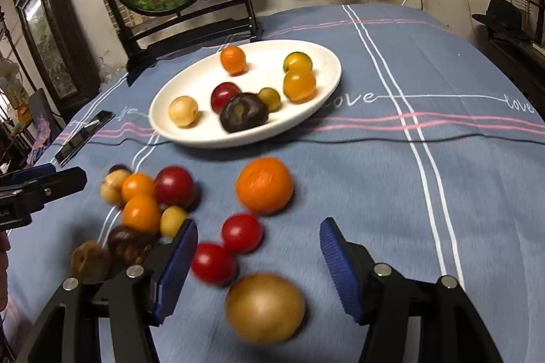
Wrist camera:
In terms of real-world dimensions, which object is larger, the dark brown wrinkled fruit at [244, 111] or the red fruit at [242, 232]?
the dark brown wrinkled fruit
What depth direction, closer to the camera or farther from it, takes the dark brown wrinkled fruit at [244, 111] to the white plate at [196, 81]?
farther
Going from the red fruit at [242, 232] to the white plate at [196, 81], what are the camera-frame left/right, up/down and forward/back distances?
left by 9.2 centimeters / up by 17.8 centimeters / forward by 21.5 centimeters
